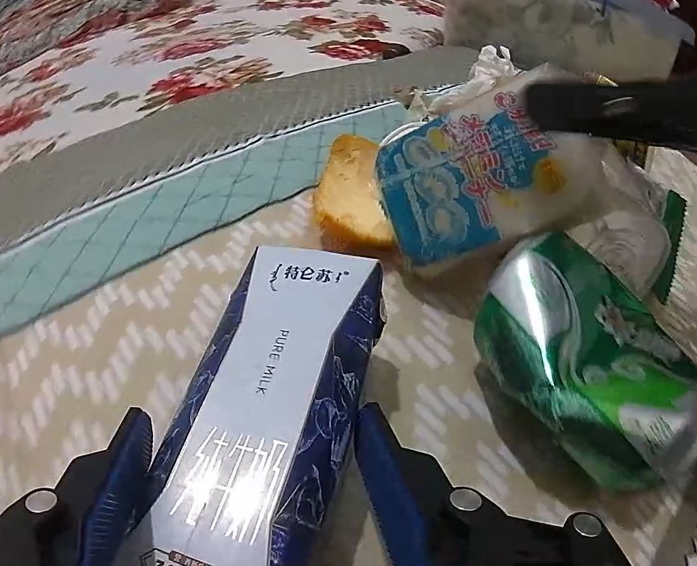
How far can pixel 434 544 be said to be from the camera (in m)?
0.067

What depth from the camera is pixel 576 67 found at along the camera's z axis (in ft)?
1.944

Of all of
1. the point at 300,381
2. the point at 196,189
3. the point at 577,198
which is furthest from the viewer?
the point at 196,189

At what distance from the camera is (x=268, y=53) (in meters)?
0.722

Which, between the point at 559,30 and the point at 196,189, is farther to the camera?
the point at 559,30

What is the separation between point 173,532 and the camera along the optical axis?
0.263 feet

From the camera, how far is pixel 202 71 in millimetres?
667

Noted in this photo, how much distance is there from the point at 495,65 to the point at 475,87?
26 millimetres

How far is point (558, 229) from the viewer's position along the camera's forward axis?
164 mm

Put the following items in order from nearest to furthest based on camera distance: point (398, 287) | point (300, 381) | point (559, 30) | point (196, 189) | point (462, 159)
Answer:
point (300, 381), point (462, 159), point (398, 287), point (196, 189), point (559, 30)

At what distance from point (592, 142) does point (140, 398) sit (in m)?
0.208

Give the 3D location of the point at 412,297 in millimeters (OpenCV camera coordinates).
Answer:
(31, 7, 209)

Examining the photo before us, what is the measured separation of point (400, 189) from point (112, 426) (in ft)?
0.524

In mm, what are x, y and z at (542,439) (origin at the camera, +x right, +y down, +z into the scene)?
(83, 61, 160)

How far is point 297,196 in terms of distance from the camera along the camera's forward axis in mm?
267

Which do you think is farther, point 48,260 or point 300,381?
point 48,260

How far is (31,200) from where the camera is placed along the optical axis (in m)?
0.266

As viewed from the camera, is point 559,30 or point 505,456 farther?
point 559,30

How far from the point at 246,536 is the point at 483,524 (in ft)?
0.162

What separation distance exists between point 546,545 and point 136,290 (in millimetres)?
203

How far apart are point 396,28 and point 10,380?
3.386 feet

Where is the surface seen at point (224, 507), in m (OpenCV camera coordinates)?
(-0.026, 0.050, 0.085)

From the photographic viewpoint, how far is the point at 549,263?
0.150 meters
